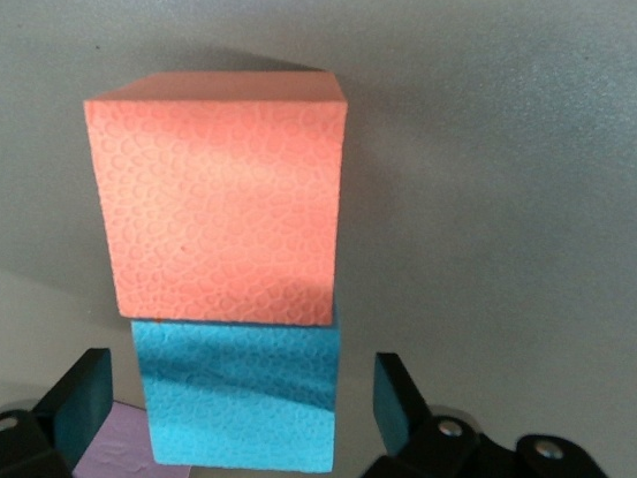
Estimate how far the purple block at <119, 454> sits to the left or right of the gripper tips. Approximately 0.059 m left.
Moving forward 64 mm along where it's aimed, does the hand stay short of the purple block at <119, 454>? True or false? false
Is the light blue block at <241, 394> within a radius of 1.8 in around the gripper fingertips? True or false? true
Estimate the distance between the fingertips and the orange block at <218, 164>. Something like 0.094 m.
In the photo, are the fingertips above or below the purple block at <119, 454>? The fingertips appear above the purple block at <119, 454> in the photo.
